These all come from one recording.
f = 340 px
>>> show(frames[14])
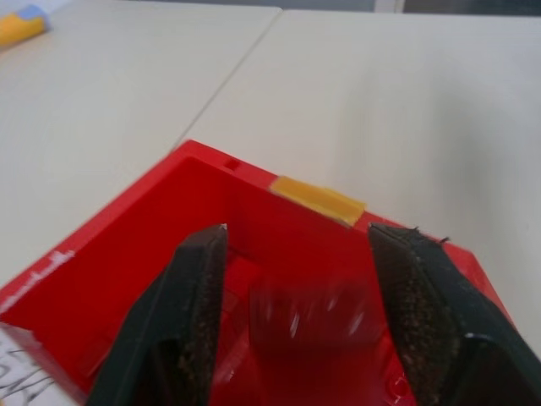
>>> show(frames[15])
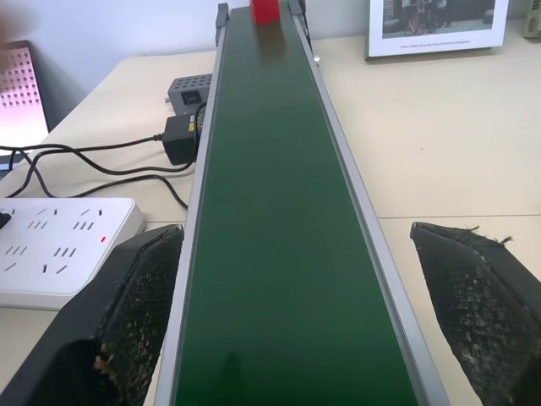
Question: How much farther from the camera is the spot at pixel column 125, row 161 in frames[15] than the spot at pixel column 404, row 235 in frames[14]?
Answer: 29.5cm

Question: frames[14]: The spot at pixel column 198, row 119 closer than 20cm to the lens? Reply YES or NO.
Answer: NO

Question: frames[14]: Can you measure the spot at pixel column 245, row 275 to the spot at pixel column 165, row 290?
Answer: 13.3cm

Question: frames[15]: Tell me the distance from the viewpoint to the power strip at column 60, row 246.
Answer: 25.6cm

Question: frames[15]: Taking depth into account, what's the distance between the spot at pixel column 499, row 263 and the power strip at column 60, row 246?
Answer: 28.2cm

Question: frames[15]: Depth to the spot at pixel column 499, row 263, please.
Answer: 6.8cm

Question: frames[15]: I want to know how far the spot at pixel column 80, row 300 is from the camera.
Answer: 6.4cm

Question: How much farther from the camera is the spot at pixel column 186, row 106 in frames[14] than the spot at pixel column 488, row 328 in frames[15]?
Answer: 27.8cm

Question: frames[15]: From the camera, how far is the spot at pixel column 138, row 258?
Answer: 7.3cm

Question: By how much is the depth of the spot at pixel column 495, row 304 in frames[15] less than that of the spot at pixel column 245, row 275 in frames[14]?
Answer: 12.9cm

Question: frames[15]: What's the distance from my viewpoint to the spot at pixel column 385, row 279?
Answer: 14.1cm

